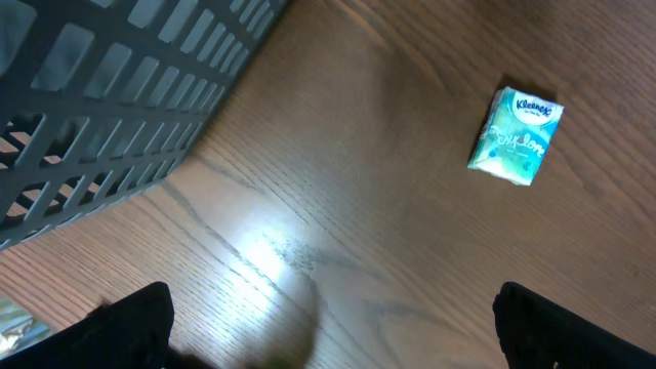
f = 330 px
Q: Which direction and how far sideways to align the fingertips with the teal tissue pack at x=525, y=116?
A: Right 16.5 cm
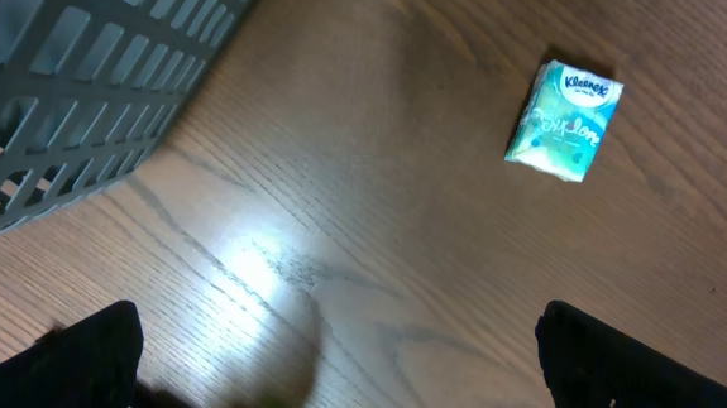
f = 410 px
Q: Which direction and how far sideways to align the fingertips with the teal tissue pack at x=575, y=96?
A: Right 16.5 cm
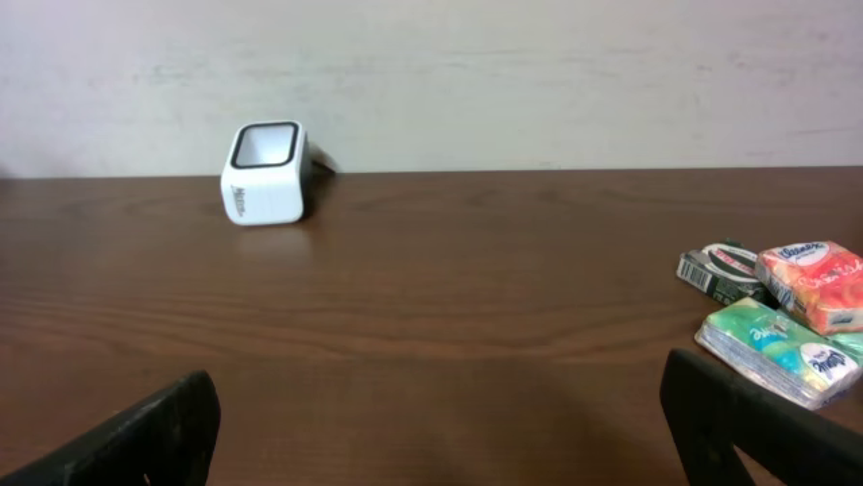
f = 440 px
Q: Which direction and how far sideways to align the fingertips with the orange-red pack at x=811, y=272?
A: Right 27.0 cm
